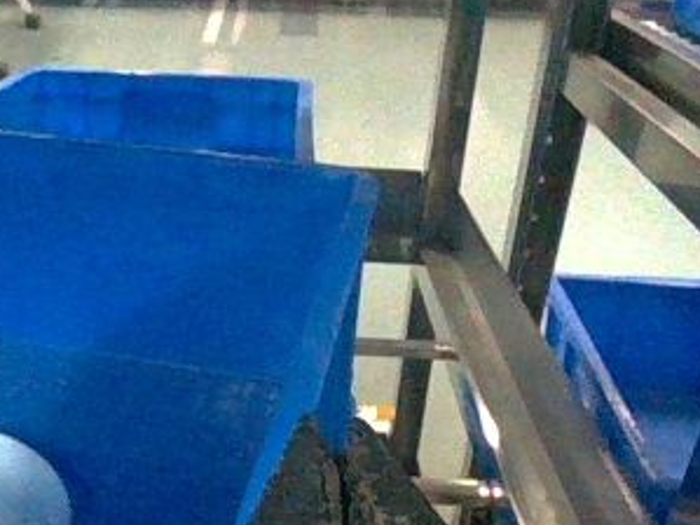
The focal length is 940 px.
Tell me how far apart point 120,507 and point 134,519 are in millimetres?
13

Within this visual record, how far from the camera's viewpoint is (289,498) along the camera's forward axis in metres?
0.083

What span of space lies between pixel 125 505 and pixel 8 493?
6.7 centimetres

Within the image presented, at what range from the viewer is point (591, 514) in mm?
606

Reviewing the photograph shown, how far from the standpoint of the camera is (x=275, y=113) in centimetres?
105.6

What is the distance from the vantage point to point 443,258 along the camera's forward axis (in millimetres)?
983

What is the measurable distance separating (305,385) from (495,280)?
1.724 ft

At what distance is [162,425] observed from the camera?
60.4 centimetres

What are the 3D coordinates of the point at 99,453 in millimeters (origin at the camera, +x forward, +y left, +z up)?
(575, 157, -120)

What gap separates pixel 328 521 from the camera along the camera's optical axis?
0.081 m

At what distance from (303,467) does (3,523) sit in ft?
1.536

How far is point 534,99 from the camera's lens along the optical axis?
1.025 m

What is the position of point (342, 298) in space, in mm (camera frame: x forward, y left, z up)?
(441, 4, -17)

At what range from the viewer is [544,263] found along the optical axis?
1053mm

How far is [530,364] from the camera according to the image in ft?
2.495

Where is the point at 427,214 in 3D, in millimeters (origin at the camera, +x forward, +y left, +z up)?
(1031, -81, 52)
